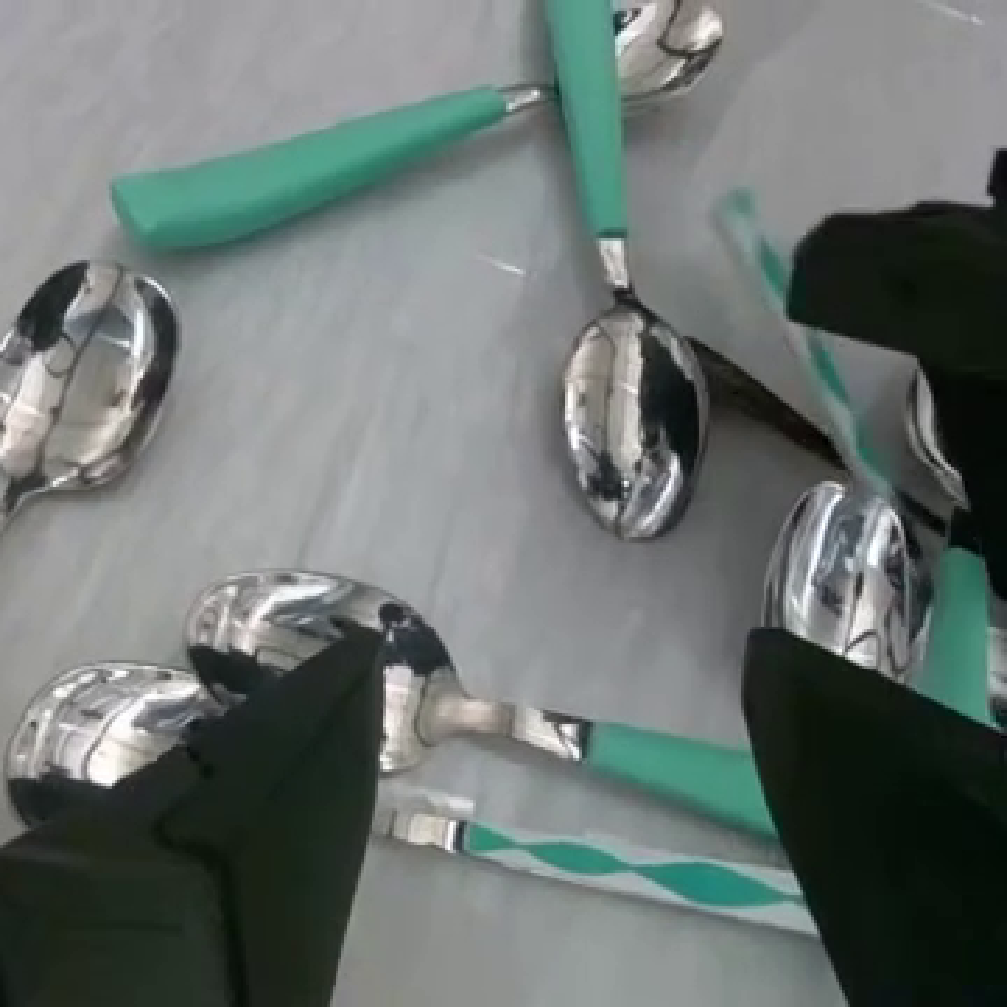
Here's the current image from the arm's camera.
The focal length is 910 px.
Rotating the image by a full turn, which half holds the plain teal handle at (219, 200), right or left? Left
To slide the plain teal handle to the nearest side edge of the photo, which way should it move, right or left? Left
